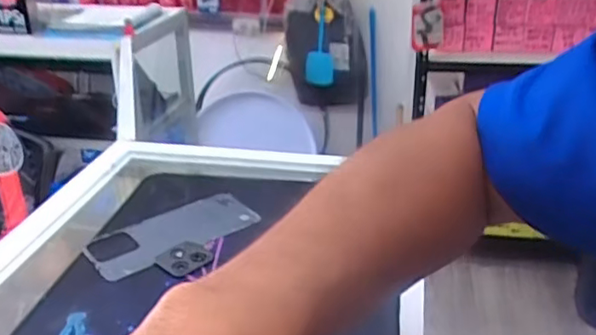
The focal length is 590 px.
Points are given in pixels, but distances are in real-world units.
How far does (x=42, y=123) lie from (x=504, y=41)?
1.562m

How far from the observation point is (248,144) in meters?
2.544

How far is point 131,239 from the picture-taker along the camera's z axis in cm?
56.2

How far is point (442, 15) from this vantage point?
6.906 feet

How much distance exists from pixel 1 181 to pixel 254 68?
1151 millimetres

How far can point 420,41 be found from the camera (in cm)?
211.8

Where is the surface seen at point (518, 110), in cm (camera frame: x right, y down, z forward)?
(12.0, -3.1, 32.3)

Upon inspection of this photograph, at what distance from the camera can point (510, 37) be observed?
208.8cm

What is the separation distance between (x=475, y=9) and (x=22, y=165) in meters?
1.576

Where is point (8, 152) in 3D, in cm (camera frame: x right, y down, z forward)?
(-57.8, -3.0, 118.1)

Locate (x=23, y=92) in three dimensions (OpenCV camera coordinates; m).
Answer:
(-0.600, -0.165, 1.292)

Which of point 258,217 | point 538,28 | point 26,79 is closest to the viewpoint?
point 258,217

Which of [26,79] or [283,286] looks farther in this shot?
[26,79]

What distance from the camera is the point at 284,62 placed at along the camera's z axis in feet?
7.138

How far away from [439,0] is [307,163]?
1559mm

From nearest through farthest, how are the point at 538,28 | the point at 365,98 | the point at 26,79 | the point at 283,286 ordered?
the point at 283,286, the point at 26,79, the point at 538,28, the point at 365,98

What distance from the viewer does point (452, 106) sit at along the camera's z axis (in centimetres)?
36.6

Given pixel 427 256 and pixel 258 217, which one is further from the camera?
pixel 258 217

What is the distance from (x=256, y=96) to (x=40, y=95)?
101.6cm

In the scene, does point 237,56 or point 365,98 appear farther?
point 365,98

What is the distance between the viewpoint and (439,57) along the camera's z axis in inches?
81.72

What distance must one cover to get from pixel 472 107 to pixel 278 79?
78.08 inches

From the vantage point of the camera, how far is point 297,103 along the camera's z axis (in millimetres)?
2333
